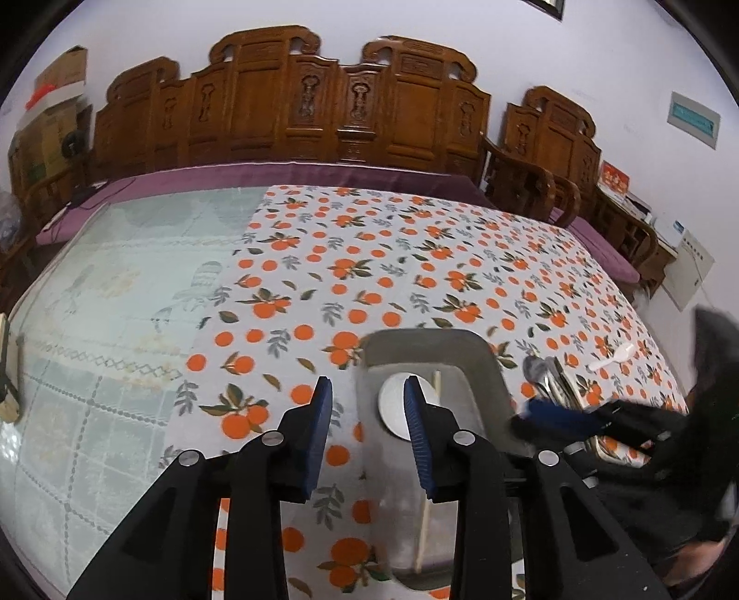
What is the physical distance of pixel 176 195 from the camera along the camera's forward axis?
1.726ft

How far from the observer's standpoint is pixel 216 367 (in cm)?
25.3

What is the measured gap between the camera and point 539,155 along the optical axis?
3.635 ft

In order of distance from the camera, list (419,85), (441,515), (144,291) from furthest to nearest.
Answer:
(419,85), (144,291), (441,515)

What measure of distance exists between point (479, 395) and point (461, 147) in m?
1.23

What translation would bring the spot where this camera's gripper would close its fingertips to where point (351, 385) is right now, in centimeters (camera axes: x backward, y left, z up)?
(-13.4, 1.7, -3.3)

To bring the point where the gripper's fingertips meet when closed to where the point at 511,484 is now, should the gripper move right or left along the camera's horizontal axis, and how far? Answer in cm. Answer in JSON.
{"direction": "right", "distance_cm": 4.0}

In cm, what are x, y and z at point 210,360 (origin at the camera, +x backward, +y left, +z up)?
(-25.7, 16.2, -4.8)

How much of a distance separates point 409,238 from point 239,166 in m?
0.94

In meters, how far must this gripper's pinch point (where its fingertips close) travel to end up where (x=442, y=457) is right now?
0.06

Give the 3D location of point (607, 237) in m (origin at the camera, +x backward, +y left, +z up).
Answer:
(-1.101, -1.303, 0.419)

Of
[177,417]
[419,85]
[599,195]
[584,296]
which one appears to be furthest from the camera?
[599,195]

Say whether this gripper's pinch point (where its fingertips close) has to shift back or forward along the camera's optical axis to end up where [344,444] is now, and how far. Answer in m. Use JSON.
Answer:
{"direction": "forward", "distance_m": 0.092}

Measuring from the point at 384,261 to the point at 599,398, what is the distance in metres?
0.37

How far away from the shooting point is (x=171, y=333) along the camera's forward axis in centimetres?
27.4

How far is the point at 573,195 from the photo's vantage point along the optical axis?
2.292ft

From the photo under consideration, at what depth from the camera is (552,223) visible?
826mm

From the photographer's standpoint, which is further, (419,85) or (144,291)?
(419,85)

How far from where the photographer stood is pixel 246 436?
0.692 feet

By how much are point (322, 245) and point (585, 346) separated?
0.44 metres

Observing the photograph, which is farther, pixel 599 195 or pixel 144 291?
pixel 599 195

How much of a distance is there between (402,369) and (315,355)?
88mm

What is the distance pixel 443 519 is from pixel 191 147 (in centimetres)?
151.7

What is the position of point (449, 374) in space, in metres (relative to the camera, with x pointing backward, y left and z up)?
(-0.282, -0.084, -0.062)

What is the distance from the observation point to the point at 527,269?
468 millimetres

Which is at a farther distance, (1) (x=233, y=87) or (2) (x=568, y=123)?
(2) (x=568, y=123)

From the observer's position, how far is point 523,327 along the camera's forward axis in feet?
1.16
